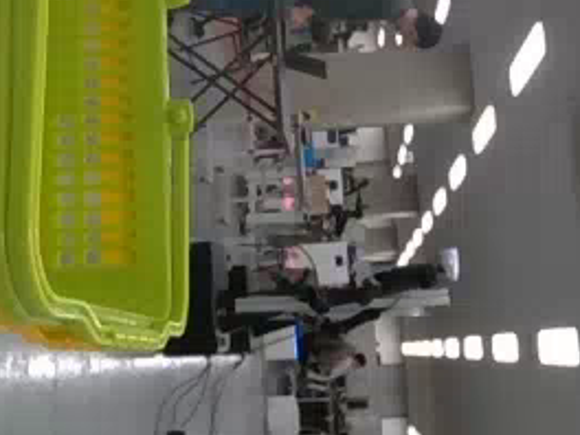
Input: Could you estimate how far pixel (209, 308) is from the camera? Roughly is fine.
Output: Roughly 4.5 meters from the viewpoint.
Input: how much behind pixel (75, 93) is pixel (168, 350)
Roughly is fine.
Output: Pixel (168, 350) sits 4.0 meters further back.
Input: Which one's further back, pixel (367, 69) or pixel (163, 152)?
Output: It's pixel (367, 69).
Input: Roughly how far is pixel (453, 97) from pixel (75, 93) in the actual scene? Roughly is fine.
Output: I get 7.2 meters.
